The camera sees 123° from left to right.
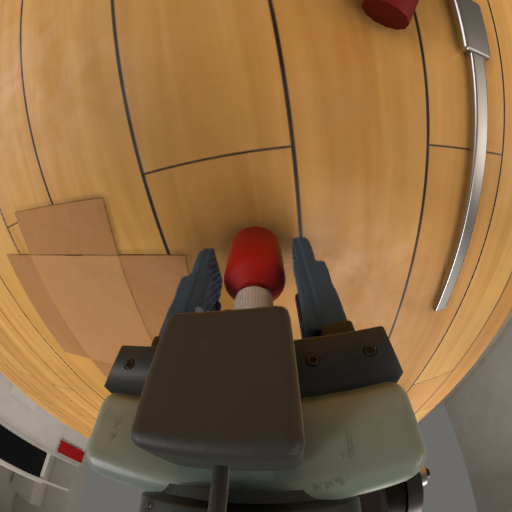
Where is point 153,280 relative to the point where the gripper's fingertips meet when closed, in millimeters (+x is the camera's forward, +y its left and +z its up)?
(28, 85, -17)

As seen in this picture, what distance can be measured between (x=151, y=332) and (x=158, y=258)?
0.320 ft

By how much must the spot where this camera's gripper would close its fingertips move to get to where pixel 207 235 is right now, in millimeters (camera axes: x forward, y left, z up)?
(9, 34, 18)

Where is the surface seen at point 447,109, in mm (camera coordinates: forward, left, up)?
(109, -137, 105)

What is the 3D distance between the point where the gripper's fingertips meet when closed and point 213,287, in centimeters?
3.5

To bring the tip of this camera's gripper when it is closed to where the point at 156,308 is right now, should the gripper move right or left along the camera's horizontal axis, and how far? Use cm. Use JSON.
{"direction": "left", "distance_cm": 9.2}

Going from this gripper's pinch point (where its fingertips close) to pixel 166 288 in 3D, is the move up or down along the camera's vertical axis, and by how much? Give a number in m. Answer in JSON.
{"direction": "down", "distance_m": 0.024}

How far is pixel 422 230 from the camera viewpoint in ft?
0.529

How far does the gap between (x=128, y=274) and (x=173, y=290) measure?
1.67 inches

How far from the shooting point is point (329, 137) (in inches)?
5.11

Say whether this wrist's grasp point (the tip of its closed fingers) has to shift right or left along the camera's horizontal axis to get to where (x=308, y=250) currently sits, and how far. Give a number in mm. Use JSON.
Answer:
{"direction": "right", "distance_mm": 30}

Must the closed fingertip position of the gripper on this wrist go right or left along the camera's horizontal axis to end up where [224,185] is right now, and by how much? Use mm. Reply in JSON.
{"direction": "left", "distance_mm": 20}

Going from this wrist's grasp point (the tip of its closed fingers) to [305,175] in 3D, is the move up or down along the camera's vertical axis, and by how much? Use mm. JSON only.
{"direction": "up", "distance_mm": 54}

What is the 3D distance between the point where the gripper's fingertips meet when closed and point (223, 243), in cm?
2.9

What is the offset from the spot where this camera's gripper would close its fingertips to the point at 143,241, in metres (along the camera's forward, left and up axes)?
(0.012, 0.086, 0.014)

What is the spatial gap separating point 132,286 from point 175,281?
4.4 cm

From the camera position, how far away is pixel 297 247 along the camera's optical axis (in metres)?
0.138

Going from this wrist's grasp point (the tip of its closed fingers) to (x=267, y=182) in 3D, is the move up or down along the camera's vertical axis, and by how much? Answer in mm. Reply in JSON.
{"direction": "up", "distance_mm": 50}

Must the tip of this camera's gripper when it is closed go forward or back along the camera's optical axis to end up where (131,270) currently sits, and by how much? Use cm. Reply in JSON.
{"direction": "forward", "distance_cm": 2.3}

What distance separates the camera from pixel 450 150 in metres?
0.125
